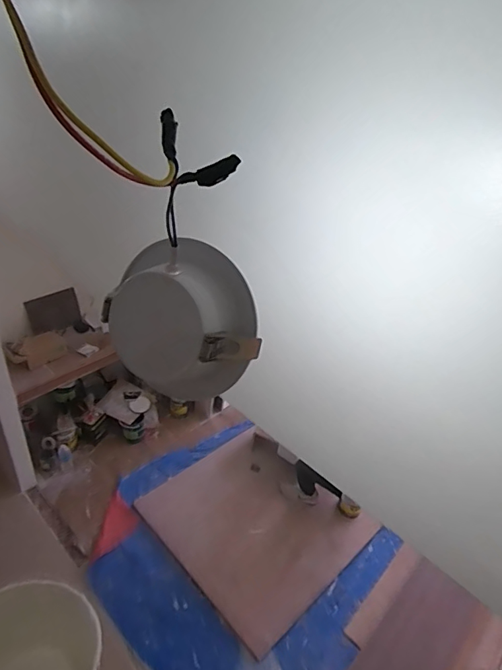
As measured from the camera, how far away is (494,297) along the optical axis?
65.9cm

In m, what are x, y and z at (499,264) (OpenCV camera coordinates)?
(0.348, -0.099, 0.644)

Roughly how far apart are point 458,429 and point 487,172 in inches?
14.64

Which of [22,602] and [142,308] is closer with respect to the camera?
[142,308]

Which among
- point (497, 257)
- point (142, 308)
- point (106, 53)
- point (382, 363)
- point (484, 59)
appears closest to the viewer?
point (142, 308)

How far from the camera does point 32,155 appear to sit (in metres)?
2.11

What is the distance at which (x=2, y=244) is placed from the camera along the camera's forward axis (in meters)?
2.44

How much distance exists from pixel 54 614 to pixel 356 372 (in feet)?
5.37

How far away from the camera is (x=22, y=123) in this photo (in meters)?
2.00

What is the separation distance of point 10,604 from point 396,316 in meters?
1.82

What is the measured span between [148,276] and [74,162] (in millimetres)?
2150

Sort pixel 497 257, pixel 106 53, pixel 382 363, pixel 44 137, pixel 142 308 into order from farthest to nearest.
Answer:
pixel 44 137, pixel 106 53, pixel 382 363, pixel 497 257, pixel 142 308

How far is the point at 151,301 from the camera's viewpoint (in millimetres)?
283

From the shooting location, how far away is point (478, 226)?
646 mm

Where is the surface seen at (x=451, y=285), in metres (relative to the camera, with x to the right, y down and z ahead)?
(0.306, -0.075, 0.700)

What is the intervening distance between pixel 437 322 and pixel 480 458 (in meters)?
0.21

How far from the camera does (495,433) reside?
0.66m

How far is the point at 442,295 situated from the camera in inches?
28.05

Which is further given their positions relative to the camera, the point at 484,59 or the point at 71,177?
the point at 71,177

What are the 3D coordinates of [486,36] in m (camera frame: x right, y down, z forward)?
(0.254, -0.321, 0.494)

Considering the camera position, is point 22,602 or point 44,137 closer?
point 22,602

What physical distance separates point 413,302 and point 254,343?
20.74 inches

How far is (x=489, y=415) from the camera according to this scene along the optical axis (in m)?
0.67
